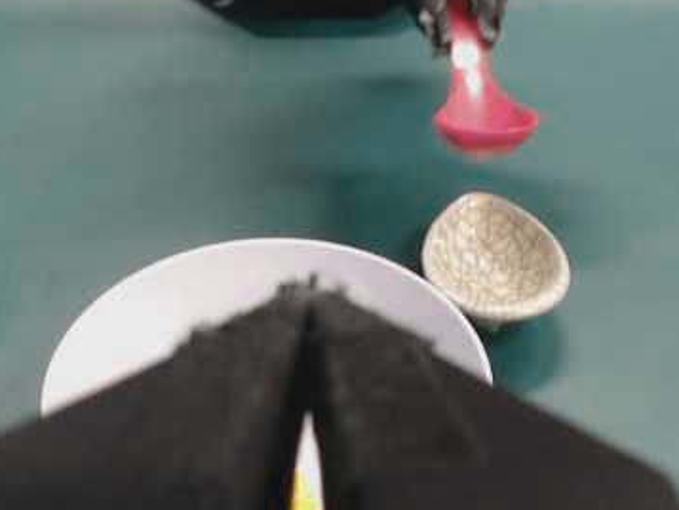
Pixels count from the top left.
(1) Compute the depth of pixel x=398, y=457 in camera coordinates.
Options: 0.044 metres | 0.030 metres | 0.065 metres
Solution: 0.065 metres
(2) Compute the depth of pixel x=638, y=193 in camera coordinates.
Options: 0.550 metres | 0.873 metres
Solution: 0.550 metres
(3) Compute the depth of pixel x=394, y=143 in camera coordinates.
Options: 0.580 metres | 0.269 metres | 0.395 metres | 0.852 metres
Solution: 0.580 metres
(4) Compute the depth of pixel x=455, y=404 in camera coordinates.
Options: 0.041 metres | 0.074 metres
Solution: 0.074 metres
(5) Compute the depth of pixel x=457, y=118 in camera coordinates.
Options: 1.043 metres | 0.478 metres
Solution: 0.478 metres
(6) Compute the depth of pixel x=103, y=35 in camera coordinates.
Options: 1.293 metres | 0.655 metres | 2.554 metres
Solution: 0.655 metres
